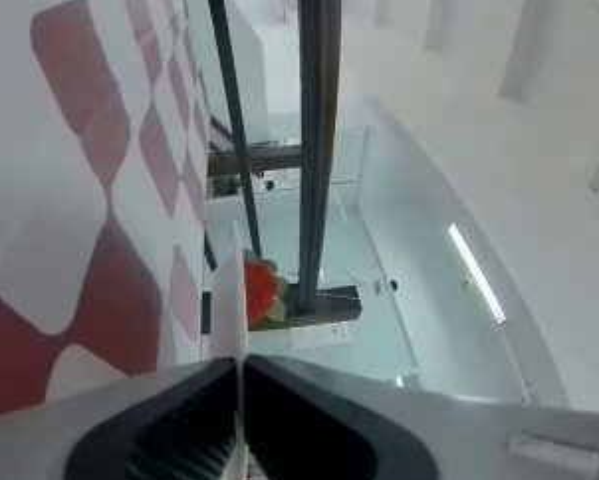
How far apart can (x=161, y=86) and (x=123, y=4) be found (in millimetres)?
126

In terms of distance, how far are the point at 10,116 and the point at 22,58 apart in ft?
0.113

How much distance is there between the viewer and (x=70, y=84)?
0.136 meters

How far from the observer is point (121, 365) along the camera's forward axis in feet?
0.600

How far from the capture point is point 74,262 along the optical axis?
0.141m

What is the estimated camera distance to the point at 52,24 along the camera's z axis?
0.111m

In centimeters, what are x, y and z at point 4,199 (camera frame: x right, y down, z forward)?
(-12.2, -1.6, 8.7)

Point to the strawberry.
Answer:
[264,290]

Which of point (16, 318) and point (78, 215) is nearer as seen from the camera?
point (16, 318)

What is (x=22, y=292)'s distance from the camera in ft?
0.316

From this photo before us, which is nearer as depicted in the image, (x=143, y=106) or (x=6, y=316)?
(x=6, y=316)

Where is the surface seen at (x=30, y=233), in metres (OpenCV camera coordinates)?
(-0.123, -0.001, 0.104)

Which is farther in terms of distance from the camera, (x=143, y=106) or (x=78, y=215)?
(x=143, y=106)

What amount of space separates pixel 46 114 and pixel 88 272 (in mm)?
100

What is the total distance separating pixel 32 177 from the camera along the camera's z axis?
107 mm

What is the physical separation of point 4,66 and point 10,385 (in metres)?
0.145

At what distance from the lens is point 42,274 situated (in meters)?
0.113

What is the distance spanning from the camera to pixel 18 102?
0.093 m
